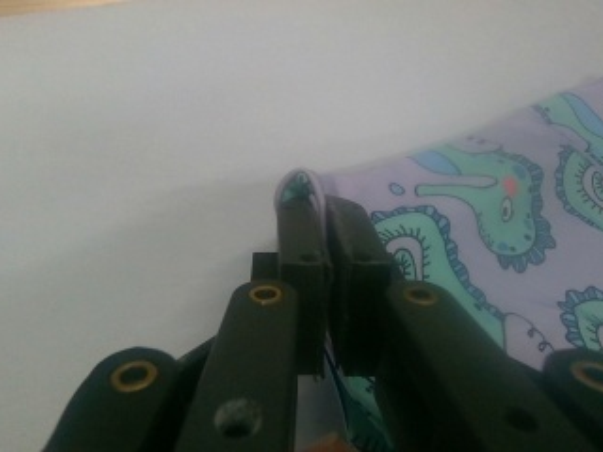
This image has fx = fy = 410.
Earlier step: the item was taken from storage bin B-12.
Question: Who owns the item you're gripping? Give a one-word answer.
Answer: Unknown

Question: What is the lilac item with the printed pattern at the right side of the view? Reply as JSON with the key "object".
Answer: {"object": "patterned fabric"}

Question: distance camera the spot near <526, 217>
Answer: About 7.0 in.

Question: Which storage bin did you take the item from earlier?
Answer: I took it from storage bin B-12.

Question: Would the spot at pixel <189, 34> be more than 5.2 in from the camera in this shot? Reply YES or NO.
Answer: YES

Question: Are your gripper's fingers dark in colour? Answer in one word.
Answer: Yes

Question: How much is the distance from the spot at pixel <385, 215> to the spot near <526, 217>?
Answer: It comes to 2.7 in.

